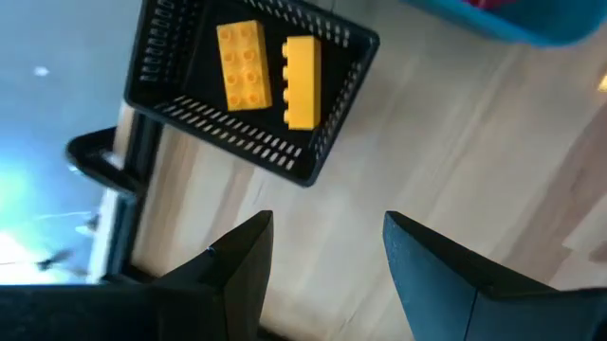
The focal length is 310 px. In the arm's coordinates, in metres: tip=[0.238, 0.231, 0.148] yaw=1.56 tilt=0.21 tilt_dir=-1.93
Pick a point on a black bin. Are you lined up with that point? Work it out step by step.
Black bin: at (175, 93)
Where the gripper would land: (356, 144)
Error right in the picture ≈ -0.151 m
Error up in the picture ≈ 0.044 m
Picture right, in the arm's axes = (cos(yaw), sin(yaw)) = (cos(1.56), sin(1.56)) = (0.011, 1.000)
Picture up, in the arm's axes = (-sin(yaw), cos(yaw)) = (-1.000, 0.011)
Move = error right × picture right + error up × picture up = -0.151 × (0.011, 1.000) + 0.044 × (-1.000, 0.011) = (-0.046, -0.151) m
New position = tip + move = (0.238, 0.231) + (-0.046, -0.151) = (0.192, 0.080) m
Length of the move = √((-0.046)² + (-0.151)²) = 0.158 m
Lined up (within 0.02 m)? 0.158 ≥ 0.02, so no
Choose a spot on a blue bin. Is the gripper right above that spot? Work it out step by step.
Blue bin: at (542, 23)
Where the gripper would land: (356, 144)
Error right in the picture ≈ 0.122 m
Error up in the picture ≈ 0.089 m
Picture right, in the arm's axes = (cos(yaw), sin(yaw)) = (cos(1.56), sin(1.56)) = (0.011, 1.000)
Picture up, in the arm's axes = (-sin(yaw), cos(yaw)) = (-1.000, 0.011)
Move = error right × picture right + error up × picture up = 0.122 × (0.011, 1.000) + 0.089 × (-1.000, 0.011) = (-0.088, 0.123) m
New position = tip + move = (0.238, 0.231) + (-0.088, 0.123) = (0.150, 0.354) m
Length of the move = √((-0.088)² + 0.123²) = 0.151 m
Lined up (within 0.02 m)? 0.151 ≥ 0.02, so no
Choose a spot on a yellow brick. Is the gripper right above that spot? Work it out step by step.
Yellow brick: at (239, 34)
Where the gripper would land: (356, 144)
Error right in the picture ≈ -0.087 m
Error up in the picture ≈ 0.087 m
Picture right, in the arm's axes = (cos(yaw), sin(yaw)) = (cos(1.56), sin(1.56)) = (0.011, 1.000)
Picture up, in the arm's axes = (-sin(yaw), cos(yaw)) = (-1.000, 0.011)
Move = error right × picture right + error up × picture up = -0.087 × (0.011, 1.000) + 0.087 × (-1.000, 0.011) = (-0.088, -0.086) m
New position = tip + move = (0.238, 0.231) + (-0.088, -0.086) = (0.150, 0.145) m
Length of the move = √((-0.088)² + (-0.086)²) = 0.123 m
Lined up (within 0.02 m)? 0.123 ≥ 0.02, so no
